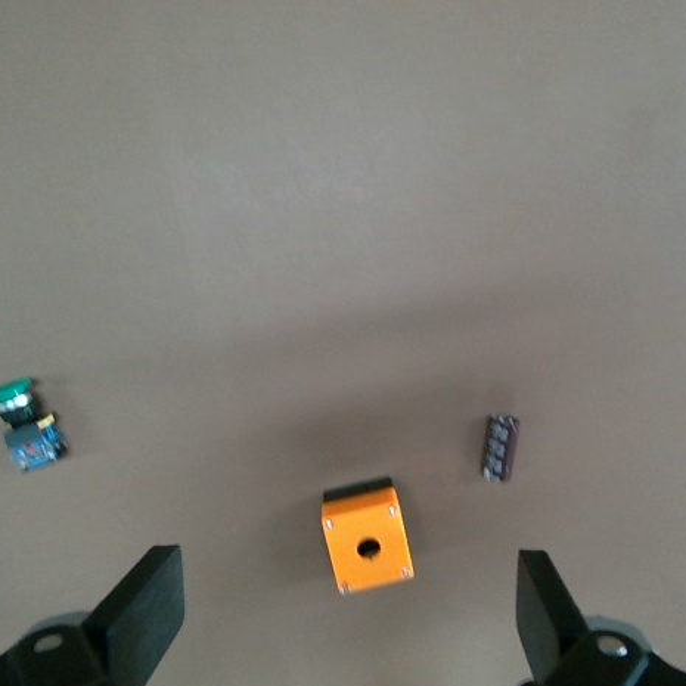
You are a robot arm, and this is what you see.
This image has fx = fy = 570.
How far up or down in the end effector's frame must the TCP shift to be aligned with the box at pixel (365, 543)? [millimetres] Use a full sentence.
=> The up/down move of the end effector in its own frame that lines it up with the box at pixel (365, 543) is 159 mm down.
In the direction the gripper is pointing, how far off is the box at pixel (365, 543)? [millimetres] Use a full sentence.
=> Projected onto the approach axis, the distance from the fingertips to the box at pixel (365, 543) comes to 358 mm.
